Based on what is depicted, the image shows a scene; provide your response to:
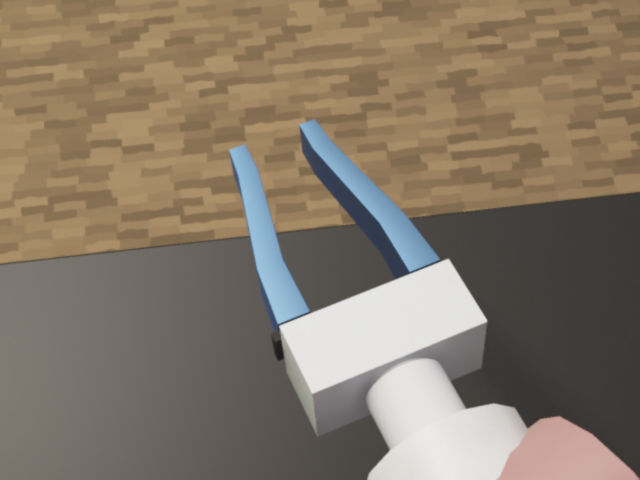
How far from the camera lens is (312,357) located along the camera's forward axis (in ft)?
1.730

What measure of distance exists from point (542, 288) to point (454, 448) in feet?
1.175

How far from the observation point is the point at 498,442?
48.2cm

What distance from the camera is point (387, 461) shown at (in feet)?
1.609

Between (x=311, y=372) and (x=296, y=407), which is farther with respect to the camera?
(x=296, y=407)

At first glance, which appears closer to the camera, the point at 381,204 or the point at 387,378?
the point at 387,378

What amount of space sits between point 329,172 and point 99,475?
0.288 m

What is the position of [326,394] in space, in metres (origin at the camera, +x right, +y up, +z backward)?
(0.003, -0.072, -0.523)

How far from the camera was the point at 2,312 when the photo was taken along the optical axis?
0.800 meters

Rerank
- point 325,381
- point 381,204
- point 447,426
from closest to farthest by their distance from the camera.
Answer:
point 447,426, point 325,381, point 381,204

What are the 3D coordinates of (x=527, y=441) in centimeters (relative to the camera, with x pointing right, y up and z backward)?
(8.9, -8.7, -48.2)

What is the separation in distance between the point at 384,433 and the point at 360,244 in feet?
1.034

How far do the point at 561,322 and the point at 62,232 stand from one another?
996mm

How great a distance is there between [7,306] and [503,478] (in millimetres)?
452

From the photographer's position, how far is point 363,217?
1.971 ft

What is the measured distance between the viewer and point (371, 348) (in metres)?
0.529

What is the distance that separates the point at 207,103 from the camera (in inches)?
67.87

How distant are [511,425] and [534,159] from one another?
124.6 cm

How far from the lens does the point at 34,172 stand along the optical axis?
1.671m

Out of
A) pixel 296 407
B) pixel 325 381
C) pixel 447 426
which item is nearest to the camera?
pixel 447 426

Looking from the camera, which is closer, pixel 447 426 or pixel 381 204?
pixel 447 426

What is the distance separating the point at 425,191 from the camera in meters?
1.674

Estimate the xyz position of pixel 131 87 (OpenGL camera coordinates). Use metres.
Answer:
(-0.291, 0.236, -1.732)
